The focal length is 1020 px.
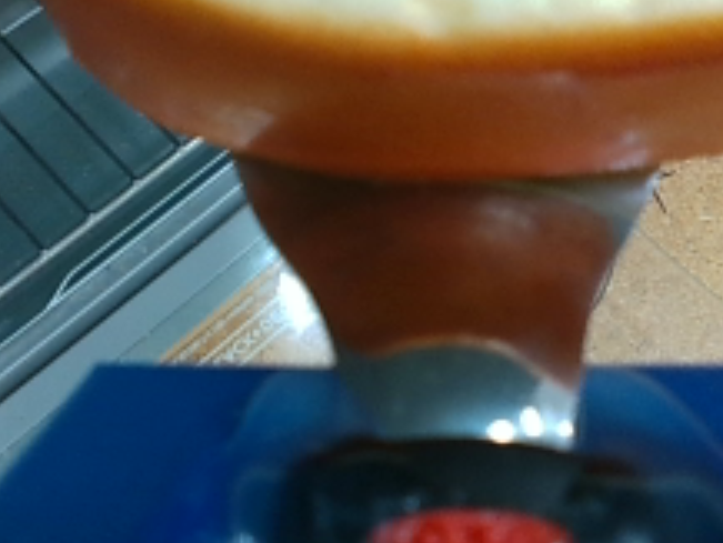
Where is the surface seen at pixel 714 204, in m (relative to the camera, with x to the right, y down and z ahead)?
(0.165, -0.031, 0.480)

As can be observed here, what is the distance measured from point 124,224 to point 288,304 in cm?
11.4

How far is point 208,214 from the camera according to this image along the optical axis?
36.6 cm

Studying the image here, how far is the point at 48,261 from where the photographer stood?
316 millimetres

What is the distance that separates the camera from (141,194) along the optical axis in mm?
328

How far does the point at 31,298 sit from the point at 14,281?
0.095 ft

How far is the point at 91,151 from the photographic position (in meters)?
0.325

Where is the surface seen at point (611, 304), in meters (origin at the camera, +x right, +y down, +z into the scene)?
(0.112, 0.015, 0.460)

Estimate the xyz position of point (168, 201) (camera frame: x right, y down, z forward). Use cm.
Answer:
(-6.7, -2.4, 35.3)

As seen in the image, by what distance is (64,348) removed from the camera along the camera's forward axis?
35.6 cm

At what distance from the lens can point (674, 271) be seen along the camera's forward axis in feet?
1.533

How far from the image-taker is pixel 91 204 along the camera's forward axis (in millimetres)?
319

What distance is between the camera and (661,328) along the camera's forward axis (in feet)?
1.501

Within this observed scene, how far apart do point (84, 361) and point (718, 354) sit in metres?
0.272

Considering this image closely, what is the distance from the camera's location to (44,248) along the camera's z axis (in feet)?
1.027
